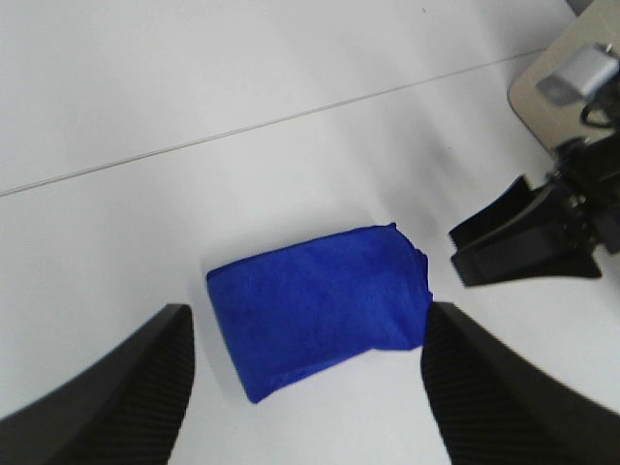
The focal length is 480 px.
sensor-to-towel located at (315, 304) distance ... 37.4 cm
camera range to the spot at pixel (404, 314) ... 39.0 cm
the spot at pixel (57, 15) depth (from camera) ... 43.7 cm
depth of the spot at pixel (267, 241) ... 42.0 cm
